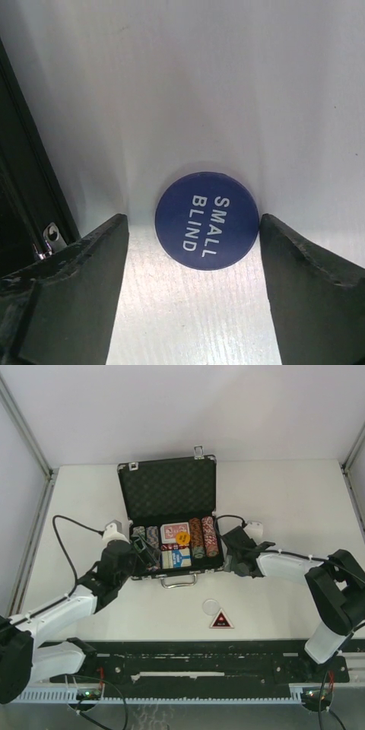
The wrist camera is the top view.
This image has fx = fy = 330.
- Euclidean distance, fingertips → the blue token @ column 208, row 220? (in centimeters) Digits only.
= 0.6
